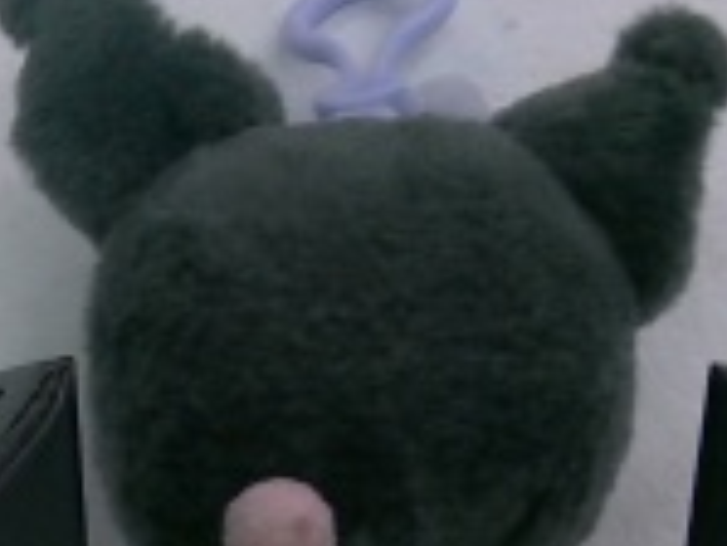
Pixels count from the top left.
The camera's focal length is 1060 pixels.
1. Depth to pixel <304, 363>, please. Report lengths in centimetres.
10.1 cm.
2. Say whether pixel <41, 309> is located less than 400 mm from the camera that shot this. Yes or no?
Yes.
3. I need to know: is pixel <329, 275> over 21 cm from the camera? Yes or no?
No.
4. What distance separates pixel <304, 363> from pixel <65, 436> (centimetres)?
2.3 cm.
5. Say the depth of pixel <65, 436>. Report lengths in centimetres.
9.5 cm.
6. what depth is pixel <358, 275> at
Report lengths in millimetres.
104 mm.
